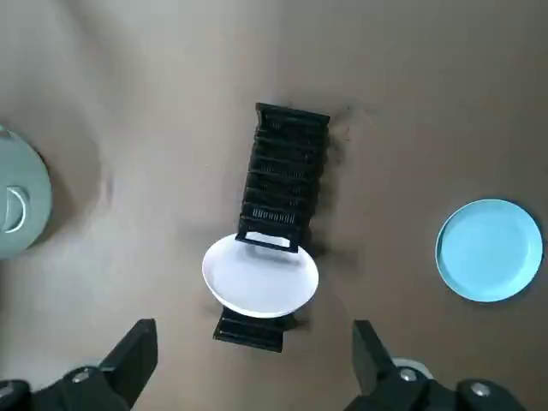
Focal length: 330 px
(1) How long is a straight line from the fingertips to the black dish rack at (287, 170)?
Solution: About 43.5 centimeters.
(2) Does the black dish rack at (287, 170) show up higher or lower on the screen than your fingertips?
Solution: Higher.
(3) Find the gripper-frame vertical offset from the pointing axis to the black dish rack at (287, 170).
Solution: Up 6.8 centimeters.
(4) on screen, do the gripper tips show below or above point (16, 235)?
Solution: Below.
